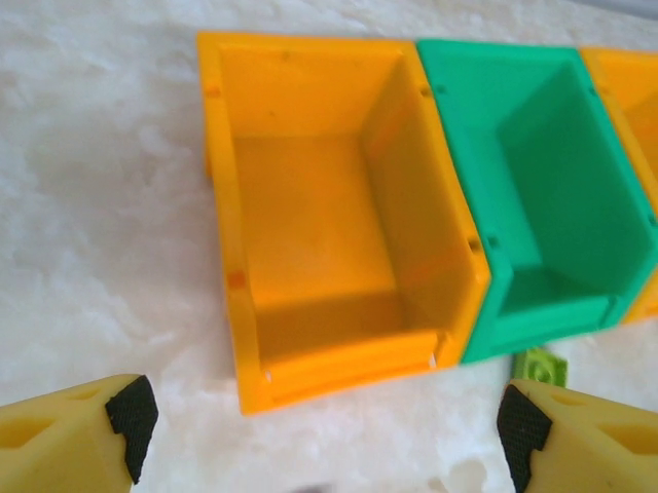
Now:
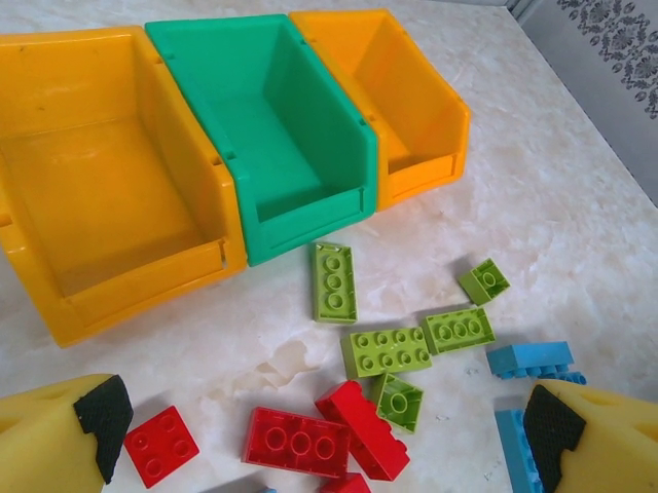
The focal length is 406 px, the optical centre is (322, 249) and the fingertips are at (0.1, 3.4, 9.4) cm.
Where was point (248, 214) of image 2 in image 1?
[488, 312]
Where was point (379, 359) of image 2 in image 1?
out of view
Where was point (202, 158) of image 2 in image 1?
[456, 233]
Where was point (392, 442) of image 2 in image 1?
out of view
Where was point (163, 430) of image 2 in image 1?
out of view
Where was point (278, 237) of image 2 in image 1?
[502, 338]
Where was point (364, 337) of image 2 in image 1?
out of view
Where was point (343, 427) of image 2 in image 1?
out of view
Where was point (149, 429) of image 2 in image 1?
out of view
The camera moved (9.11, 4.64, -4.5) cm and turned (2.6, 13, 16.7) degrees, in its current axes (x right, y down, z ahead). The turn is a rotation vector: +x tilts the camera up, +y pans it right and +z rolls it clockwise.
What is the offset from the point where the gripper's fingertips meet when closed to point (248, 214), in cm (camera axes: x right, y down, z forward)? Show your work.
In image 1: (488, 312)
Lens distortion: small
Without the rotation = (488, 312) rotated by (-2.6, -13, -16.7) degrees = (402, 291)
Shift in x = 402 − 248 = 154 px
Pixels from centre = 402 − 322 = 80 px
Depth = (focal length × move right − pixels from centre × move ahead) ÷ shift = (406 × 9.11 − 80 × (-4.5)) ÷ 154 = (3698.66 − (-360)) ÷ 154 = 4058.66 ÷ 154 = 26.4 cm
Right of the camera = (x − centre x) × depth ÷ focal length = (248 − 322) × 26.4 ÷ 406 = -4.8 cm
Down from the camera = (y − centre y) × depth ÷ focal length = (214 − 249) × 26.4 ÷ 406 = -2.3 cm
From the fingertips = (right, down, depth) − fingertips = (-4.8, -2.3, 26.4) − (0.1, 3.4, 9.4) = (-4.9, -5.7, 17.0) cm
Would the fingertips close on that exact spot? no
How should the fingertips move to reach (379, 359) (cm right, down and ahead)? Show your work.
In image 1: out of view, so can't triangulate
Depth ≈ 29.6 cm
Right of the camera = (x − centre x) × depth ÷ focal length = (379 − 322) × 29.6 ÷ 406 = 4.2 cm
Down from the camera = (y − centre y) × depth ÷ focal length = (359 − 249) × 29.6 ÷ 406 = 8.0 cm
From the fingertips = (right, down, depth) − fingertips = (4.2, 8.0, 29.6) − (0.1, 3.4, 9.4) = (4.1, 4.6, 20.2) cm
Would the fingertips close on that exact spot? no
